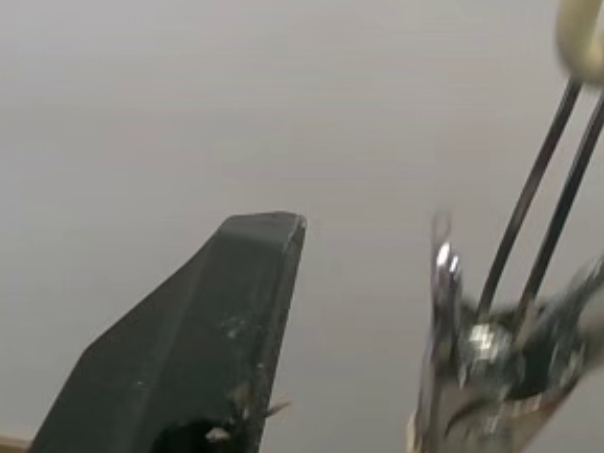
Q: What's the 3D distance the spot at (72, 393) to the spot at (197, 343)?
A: 0.4 inches
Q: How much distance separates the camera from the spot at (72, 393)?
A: 2.8 inches
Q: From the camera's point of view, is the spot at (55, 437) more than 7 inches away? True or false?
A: false
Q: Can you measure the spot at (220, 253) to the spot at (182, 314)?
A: 0.4 inches
